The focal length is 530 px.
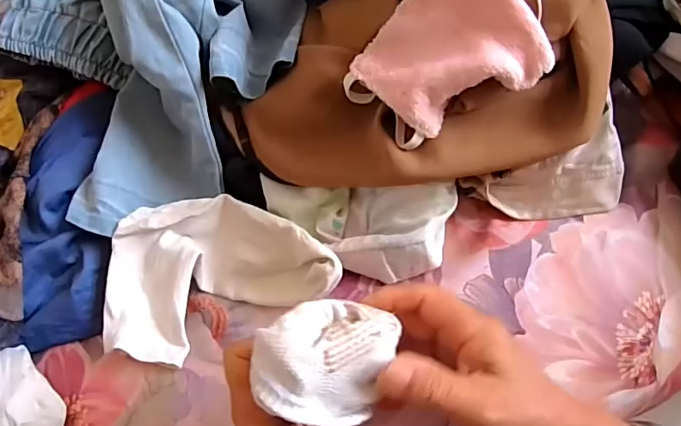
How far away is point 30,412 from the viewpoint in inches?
14.38

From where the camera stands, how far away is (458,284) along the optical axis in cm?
36.5

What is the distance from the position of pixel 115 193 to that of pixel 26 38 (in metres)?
0.185

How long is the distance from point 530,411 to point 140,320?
0.987ft

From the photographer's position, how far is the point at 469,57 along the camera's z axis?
30.9 centimetres

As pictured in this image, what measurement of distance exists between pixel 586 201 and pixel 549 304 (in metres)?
0.084

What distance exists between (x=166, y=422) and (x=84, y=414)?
0.086m

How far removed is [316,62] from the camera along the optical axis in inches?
14.95

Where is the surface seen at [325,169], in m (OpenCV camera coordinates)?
(-0.011, -0.032, 0.383)

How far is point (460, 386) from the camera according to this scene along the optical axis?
0.837 feet

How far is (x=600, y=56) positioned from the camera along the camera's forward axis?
0.322 meters

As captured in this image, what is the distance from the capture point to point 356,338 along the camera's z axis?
0.261m

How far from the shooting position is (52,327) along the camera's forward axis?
1.377 ft

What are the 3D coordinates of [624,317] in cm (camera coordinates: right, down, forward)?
(20.2, 7.4, 33.1)

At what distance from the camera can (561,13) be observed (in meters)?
0.317

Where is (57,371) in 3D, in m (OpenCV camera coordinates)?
(-0.257, 0.145, 0.417)

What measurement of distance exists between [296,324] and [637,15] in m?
0.331
